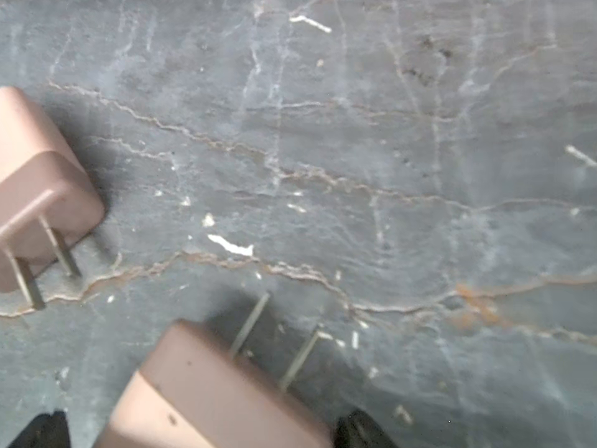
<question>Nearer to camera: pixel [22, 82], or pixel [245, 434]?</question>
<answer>pixel [245, 434]</answer>
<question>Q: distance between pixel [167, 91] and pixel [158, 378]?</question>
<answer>approximately 9.0 centimeters</answer>
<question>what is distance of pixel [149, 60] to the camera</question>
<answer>approximately 13.9 centimeters</answer>
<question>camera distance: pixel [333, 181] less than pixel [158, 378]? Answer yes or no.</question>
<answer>no</answer>
